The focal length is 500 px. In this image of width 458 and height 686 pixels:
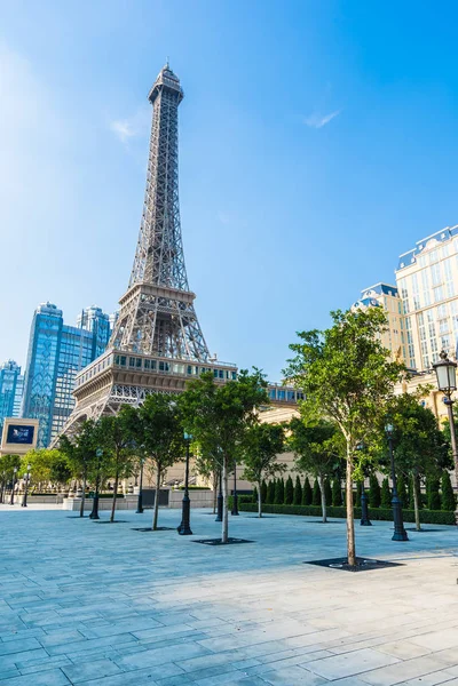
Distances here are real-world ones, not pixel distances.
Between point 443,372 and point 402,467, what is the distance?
1429 centimetres

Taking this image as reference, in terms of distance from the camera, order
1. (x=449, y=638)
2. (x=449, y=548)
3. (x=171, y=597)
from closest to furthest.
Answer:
(x=449, y=638) < (x=171, y=597) < (x=449, y=548)

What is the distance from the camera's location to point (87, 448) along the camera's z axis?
113 ft

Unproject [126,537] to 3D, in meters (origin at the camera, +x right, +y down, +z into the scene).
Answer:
(-4.37, 8.32, 21.22)

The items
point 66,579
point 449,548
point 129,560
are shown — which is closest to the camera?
point 66,579

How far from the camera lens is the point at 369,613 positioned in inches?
335

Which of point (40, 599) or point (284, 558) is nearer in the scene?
point (40, 599)

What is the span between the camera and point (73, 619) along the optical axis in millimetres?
8305

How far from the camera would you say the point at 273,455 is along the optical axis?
124 feet

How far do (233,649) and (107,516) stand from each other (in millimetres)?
33017

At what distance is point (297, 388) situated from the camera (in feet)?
50.6

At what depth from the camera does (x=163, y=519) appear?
33.4 m

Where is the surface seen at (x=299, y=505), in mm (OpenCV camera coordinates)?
(5608, 12995, 39656)

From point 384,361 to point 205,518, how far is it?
25.3 meters

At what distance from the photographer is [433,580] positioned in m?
11.7

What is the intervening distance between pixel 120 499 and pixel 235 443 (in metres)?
29.5

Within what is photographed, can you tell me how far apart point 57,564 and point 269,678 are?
406 inches

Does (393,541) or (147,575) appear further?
(393,541)

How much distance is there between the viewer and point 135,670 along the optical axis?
5.97 metres

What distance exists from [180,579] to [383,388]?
7536mm

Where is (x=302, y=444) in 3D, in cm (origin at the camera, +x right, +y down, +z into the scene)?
(461, 632, 3106)

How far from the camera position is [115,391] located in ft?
248

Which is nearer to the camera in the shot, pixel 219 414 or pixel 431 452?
pixel 219 414
